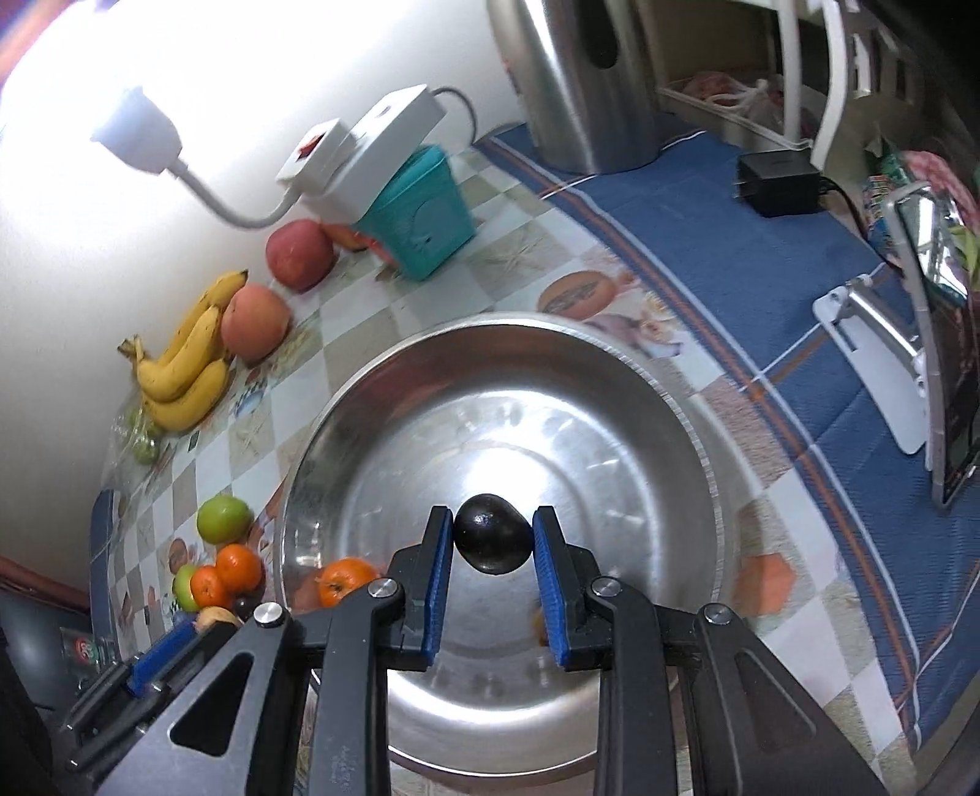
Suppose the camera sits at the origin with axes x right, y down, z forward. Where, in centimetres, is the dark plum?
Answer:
(0.2, 3.5, 11.2)
